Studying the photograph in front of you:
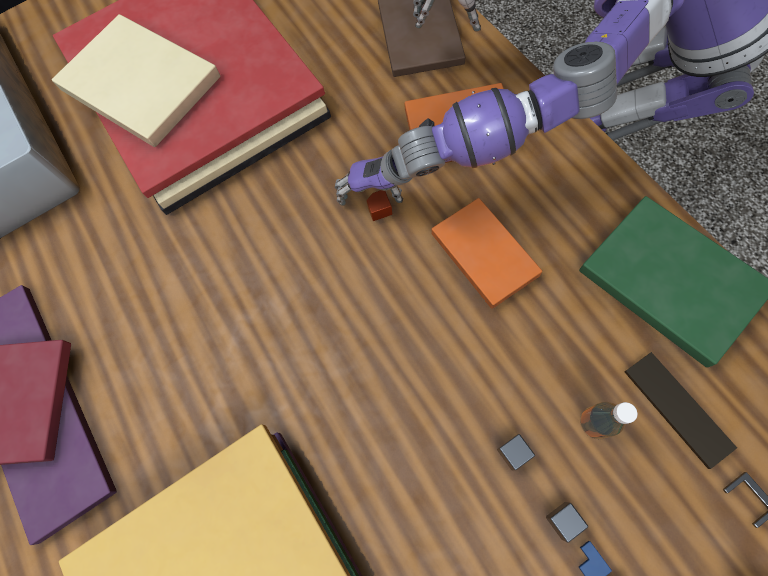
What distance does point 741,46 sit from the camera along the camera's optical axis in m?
1.13

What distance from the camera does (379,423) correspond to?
3.084 ft

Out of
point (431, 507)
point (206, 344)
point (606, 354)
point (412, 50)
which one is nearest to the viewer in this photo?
point (431, 507)

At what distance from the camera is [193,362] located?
1.01 meters

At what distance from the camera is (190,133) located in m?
1.10

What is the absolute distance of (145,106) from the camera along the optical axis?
109.0 centimetres

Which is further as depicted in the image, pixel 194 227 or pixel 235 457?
pixel 194 227

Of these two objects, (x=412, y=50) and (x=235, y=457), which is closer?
(x=235, y=457)

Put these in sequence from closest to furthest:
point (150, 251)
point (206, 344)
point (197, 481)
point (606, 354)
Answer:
point (197, 481)
point (606, 354)
point (206, 344)
point (150, 251)

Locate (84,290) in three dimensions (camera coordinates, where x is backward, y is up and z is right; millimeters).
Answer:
(-1079, -5, -623)

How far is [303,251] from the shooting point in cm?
107.1

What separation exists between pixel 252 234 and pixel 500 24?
1725 mm

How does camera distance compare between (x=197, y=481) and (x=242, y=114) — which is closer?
(x=197, y=481)

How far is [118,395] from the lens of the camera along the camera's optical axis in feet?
3.27

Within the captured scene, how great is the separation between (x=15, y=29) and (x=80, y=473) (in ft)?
3.86

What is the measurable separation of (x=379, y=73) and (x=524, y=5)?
1.43 meters

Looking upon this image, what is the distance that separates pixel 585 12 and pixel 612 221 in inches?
64.38

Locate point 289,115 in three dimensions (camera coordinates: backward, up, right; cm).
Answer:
(-113.0, 37.6, -20.6)

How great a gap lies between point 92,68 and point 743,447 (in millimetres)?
1482

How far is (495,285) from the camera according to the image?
0.99 metres

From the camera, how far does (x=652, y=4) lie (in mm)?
866

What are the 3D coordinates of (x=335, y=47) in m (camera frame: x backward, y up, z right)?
(-1.253, 0.581, -0.117)

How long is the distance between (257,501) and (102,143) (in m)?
0.90
